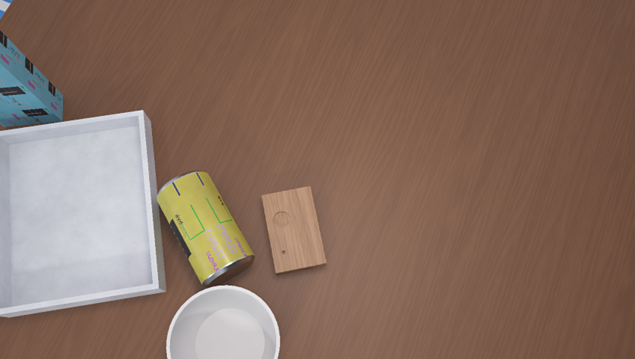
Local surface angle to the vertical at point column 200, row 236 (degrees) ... 77
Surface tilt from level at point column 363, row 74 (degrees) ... 0
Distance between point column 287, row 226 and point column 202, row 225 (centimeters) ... 10.3
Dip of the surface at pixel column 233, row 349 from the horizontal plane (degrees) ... 0
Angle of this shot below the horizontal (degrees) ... 74
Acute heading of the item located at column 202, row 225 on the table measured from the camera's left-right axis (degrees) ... 59
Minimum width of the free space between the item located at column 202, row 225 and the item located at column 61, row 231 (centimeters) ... 0.7
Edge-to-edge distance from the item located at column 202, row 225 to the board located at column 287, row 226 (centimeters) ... 2.1
